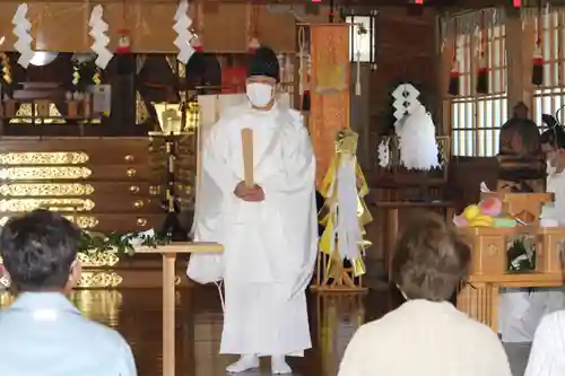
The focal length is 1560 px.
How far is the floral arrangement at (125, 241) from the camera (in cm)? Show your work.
Endpoints: (80, 240), (170, 240)
Physical size: about 38.1 cm
Apparent size = 170 - 80 = 90 px
Distance = focal length * physical size / apparent size = 1560 * 38.1 / 90 = 660.4 cm
